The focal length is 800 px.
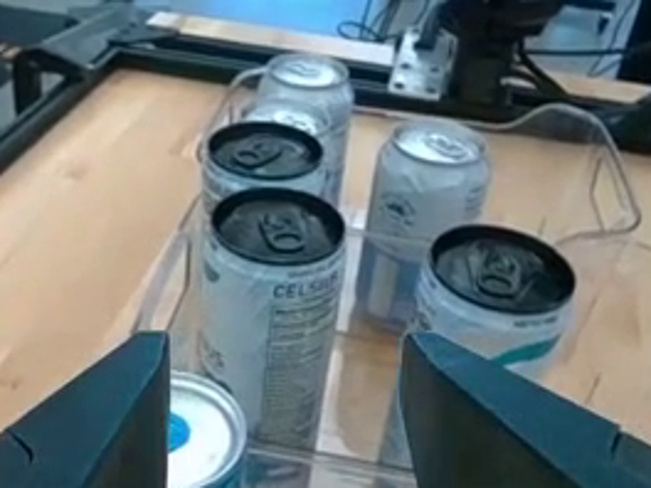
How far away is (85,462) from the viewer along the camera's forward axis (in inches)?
2.67

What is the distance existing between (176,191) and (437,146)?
248 mm

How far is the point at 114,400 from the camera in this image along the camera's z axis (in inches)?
3.19

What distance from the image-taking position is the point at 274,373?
319 millimetres

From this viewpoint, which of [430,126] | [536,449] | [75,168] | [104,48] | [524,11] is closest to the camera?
[536,449]

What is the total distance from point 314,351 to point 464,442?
9.30 inches

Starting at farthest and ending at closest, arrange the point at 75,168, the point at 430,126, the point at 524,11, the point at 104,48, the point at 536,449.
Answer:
1. the point at 104,48
2. the point at 524,11
3. the point at 75,168
4. the point at 430,126
5. the point at 536,449

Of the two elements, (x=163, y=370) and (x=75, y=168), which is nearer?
(x=163, y=370)

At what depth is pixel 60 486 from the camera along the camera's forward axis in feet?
0.208

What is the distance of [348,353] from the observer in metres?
0.503

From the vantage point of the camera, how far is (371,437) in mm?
447

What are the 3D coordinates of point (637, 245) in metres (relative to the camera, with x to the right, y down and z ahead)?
(0.236, 0.001, 0.645)

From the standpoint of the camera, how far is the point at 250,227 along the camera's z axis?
0.317 metres

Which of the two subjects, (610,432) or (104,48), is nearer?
(610,432)

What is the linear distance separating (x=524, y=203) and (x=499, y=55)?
164mm

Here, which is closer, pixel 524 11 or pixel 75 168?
pixel 75 168

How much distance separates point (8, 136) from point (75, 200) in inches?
3.99

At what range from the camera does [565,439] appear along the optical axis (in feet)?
0.250

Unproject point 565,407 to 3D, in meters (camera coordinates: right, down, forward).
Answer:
(0.024, 0.016, 0.084)

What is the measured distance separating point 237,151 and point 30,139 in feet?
1.230

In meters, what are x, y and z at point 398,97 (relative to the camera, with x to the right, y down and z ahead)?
(0.069, -0.145, 0.803)

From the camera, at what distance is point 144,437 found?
84 millimetres

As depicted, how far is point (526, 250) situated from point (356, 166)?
39.0cm
